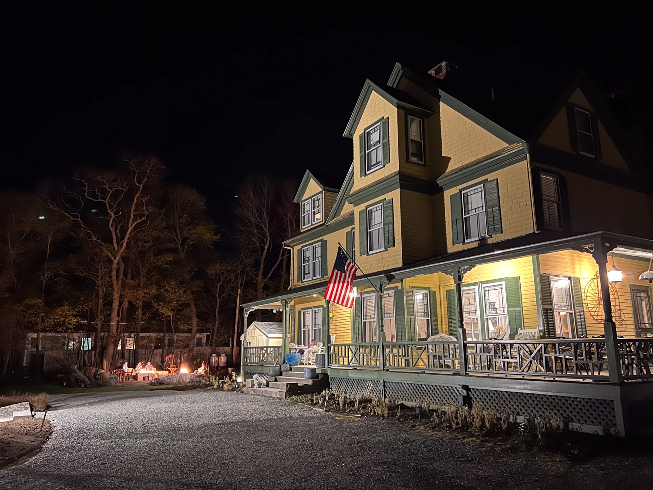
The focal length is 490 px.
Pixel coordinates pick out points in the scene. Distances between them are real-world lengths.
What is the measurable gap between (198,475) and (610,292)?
12.7 meters

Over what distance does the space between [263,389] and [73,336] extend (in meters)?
22.8

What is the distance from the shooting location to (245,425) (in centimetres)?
1105

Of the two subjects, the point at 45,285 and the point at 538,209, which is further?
the point at 45,285

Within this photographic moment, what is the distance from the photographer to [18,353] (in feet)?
98.0

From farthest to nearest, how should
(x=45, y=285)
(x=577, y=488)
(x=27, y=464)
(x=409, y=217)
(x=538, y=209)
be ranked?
(x=45, y=285), (x=409, y=217), (x=538, y=209), (x=27, y=464), (x=577, y=488)

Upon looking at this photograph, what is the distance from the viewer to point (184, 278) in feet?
116

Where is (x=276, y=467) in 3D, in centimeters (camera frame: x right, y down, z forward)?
(-76, 338, 739)

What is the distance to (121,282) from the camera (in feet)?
101

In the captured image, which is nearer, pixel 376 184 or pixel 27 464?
pixel 27 464

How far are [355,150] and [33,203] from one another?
21.7 m

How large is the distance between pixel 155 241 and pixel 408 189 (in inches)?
931

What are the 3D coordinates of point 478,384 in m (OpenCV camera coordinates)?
(3.53, 3.26, 11.34)

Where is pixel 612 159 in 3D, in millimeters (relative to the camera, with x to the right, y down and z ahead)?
(9479, -2830, 16141)

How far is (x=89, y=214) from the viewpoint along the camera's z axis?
33.4 metres

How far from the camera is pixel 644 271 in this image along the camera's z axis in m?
15.3

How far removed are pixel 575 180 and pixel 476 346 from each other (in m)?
6.50

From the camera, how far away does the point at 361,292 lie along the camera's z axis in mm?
18266

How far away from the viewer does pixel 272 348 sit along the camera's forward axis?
20.6 meters

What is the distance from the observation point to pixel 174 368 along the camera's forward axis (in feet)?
102

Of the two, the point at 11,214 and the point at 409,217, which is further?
the point at 11,214

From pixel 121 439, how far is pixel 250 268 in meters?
28.0

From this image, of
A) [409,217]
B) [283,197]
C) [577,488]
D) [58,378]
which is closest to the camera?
[577,488]
